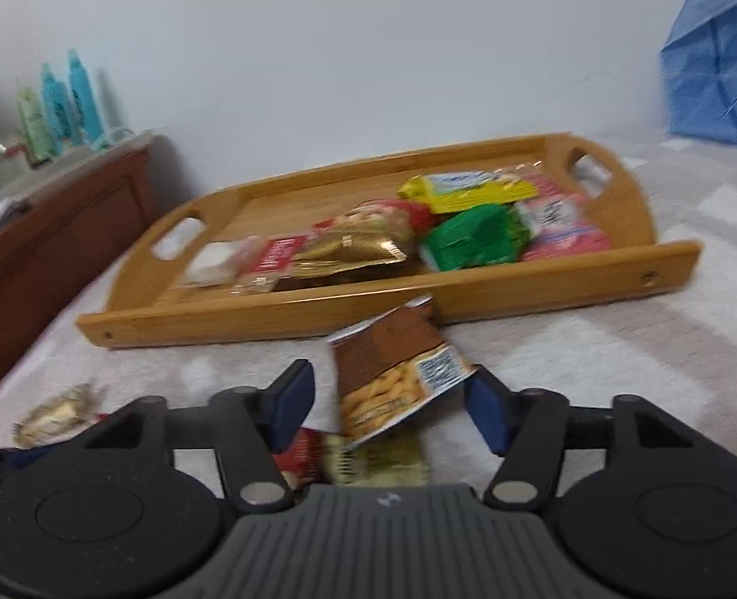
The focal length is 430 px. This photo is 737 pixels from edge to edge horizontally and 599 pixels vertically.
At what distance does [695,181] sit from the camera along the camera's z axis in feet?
0.934

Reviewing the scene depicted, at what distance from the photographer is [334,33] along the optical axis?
526 mm

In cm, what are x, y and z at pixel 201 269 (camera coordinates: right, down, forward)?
(-11.2, -1.8, 27.4)

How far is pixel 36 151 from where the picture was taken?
22.21 inches

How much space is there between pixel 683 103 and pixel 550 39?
22.3 centimetres

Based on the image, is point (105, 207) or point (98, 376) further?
point (105, 207)

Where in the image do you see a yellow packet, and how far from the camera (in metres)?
(466,189), 0.266 metres

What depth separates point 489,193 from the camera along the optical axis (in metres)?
0.263

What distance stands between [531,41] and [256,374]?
0.560 metres

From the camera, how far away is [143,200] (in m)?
0.586

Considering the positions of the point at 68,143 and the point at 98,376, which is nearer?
the point at 98,376

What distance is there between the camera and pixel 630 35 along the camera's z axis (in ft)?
1.485

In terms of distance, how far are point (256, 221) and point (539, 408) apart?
34.3cm

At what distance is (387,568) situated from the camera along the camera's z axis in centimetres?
4.5

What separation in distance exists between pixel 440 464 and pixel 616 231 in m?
0.156

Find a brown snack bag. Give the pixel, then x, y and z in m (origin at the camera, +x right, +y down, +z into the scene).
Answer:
(396, 371), at (0.009, 0.024, 0.144)

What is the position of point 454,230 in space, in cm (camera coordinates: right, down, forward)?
(4.4, -3.5, 21.7)

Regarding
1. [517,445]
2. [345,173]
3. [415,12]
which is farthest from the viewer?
[415,12]

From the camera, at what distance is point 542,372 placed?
16.9 cm
